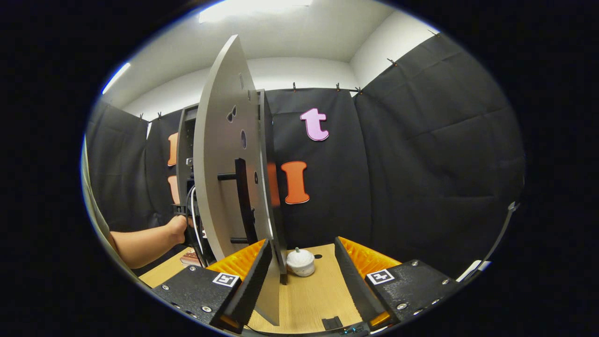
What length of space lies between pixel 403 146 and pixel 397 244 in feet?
2.577

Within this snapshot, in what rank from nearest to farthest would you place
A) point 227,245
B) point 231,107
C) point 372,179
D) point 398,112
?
point 227,245 → point 231,107 → point 398,112 → point 372,179

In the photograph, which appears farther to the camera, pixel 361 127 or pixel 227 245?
pixel 361 127

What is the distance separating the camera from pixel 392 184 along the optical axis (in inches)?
34.89

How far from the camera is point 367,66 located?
1298mm

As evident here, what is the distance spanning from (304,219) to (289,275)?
473 millimetres

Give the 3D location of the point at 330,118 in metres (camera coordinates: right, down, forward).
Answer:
(0.238, -0.478, 1.091)

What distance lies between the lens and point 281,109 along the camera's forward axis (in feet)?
3.482

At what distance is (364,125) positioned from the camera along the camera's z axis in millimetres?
1091

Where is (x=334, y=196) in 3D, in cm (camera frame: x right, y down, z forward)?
(24.9, 20.7, 104.5)

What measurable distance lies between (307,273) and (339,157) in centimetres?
89.5

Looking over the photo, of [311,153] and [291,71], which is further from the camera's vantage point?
[291,71]

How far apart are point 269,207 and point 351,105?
1139 millimetres

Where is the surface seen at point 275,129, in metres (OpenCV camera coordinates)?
(-0.177, -0.348, 1.046)

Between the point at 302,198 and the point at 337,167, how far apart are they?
0.360m

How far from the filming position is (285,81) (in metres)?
1.419

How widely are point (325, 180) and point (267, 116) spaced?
64.8cm

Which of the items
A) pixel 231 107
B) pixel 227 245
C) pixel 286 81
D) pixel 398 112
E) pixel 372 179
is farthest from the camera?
pixel 286 81

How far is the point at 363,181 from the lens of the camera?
3.468ft

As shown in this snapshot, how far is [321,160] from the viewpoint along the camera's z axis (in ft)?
3.479

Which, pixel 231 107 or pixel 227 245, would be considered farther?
pixel 231 107

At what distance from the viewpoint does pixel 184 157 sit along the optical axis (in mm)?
523

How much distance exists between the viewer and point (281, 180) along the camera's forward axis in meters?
1.028
